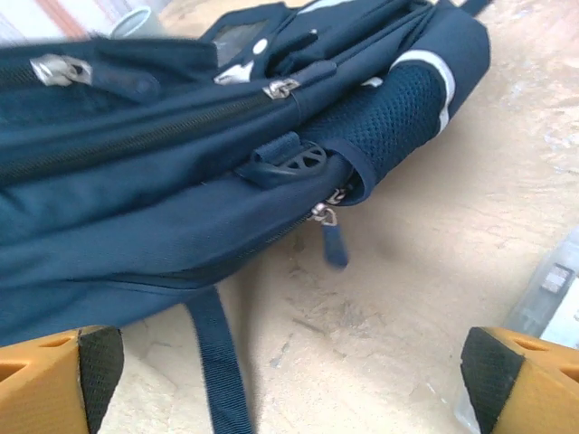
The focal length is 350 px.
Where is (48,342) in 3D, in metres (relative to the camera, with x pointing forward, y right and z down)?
(0.080, -0.056, 0.029)

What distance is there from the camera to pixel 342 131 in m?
0.184

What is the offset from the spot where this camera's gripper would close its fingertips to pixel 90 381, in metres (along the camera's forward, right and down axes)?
(-0.012, -0.048, 0.003)

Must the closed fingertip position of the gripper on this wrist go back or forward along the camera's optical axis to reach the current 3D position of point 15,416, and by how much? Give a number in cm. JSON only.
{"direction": "back", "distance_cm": 3.2}

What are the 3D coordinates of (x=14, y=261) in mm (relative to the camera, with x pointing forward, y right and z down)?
(137, -108, 18)

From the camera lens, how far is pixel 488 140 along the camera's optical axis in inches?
10.47

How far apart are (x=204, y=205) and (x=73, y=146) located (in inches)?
2.27

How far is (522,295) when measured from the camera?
0.195 meters

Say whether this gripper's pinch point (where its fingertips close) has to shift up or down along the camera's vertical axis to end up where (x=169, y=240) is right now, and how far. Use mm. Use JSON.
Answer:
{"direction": "up", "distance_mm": 26}

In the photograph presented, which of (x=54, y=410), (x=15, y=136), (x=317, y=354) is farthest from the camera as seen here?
(x=317, y=354)

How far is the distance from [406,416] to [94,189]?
195 millimetres

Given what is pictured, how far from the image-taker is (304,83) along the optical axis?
0.191 metres

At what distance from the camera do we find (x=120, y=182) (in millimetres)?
149

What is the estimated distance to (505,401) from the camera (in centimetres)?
7.6

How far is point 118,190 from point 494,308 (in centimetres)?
21.0

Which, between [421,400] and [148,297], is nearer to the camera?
[148,297]

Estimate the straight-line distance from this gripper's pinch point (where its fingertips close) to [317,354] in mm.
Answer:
147

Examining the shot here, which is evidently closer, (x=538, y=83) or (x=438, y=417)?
(x=438, y=417)

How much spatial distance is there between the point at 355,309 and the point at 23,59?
0.218m

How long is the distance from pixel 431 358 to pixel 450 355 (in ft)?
0.033

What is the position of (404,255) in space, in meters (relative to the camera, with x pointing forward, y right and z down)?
(0.243, 0.078, 0.027)

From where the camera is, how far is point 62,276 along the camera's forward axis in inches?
5.52

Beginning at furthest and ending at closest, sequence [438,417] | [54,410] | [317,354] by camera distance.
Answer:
[317,354]
[438,417]
[54,410]

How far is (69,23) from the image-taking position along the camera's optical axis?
2.072 ft

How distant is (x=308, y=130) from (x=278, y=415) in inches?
6.82

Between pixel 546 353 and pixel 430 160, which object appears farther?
pixel 430 160

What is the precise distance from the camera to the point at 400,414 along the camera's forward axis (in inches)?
7.67
